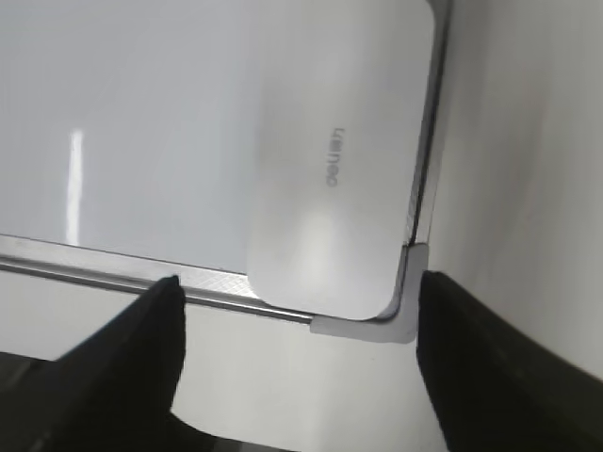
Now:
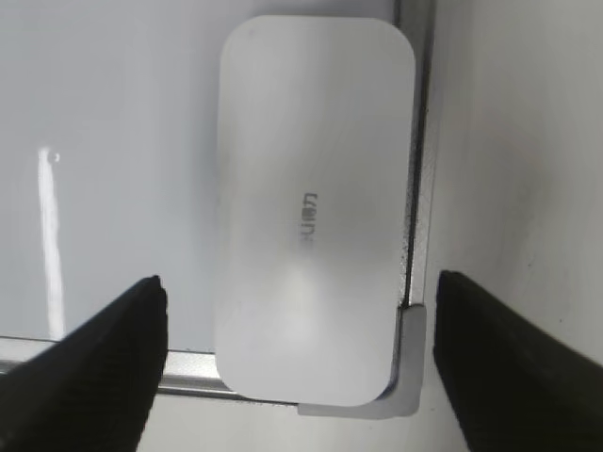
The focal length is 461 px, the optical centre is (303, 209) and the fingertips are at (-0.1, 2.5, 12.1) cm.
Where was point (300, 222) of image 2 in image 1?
[328, 152]
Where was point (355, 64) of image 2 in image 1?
[384, 21]
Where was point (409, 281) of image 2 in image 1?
[417, 222]
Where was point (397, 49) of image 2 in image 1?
[419, 12]
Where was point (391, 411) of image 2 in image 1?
[391, 337]
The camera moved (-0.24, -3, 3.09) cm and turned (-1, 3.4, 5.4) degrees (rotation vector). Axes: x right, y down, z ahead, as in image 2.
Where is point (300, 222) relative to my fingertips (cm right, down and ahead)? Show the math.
Match in image 1: (328, 152)
Lens distortion: small
With the camera's turn undone = (328, 152) rotated by (1, -3.4, -5.4) degrees = (295, 143)
Shift in y = 143 - 222 = -79 px
Pixels from centre = 143 - 209 = -66 px
Depth = (focal length · move down - pixels from centre · move ahead) / shift = (461 · (-3) - (-66) · 3.09) / (-79) = (-1383 - (-203.94)) / (-79) = -1179.06 / (-79) = 14.9 cm
Right of the camera = (x - centre x) · depth / focal length = (300 - 303) · 14.9 / 461 = -0.1 cm
Down from the camera = (y - centre y) · depth / focal length = (222 - 209) · 14.9 / 461 = 0.4 cm
Offset = (right, down, depth) - fingertips = (-0.1, 0.4, 14.9) - (-0.1, 2.5, 12.1) = (0.0, -2.1, 2.8) cm
Between the fingers? no
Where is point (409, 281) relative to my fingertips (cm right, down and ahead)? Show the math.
Match in image 1: (417, 222)
Lens distortion: small
With the camera's turn undone = (417, 222) rotated by (1, -3.4, -5.4) degrees = (389, 204)
Shift in y = 204 - 281 = -77 px
Pixels from centre = 204 - 209 = -5 px
Depth = (focal length · move down - pixels from centre · move ahead) / shift = (461 · (-3) - (-5) · 3.09) / (-77) = (-1383 - (-15.45)) / (-77) = -1367.55 / (-77) = 17.8 cm
Right of the camera = (x - centre x) · depth / focal length = (409 - 303) · 17.8 / 461 = 4.1 cm
Down from the camera = (y - centre y) · depth / focal length = (281 - 209) · 17.8 / 461 = 2.8 cm
Offset = (right, down, depth) - fingertips = (4.1, 2.8, 17.8) - (-0.1, 2.5, 12.1) = (4.2, 0.3, 5.7) cm
Between the fingers? no
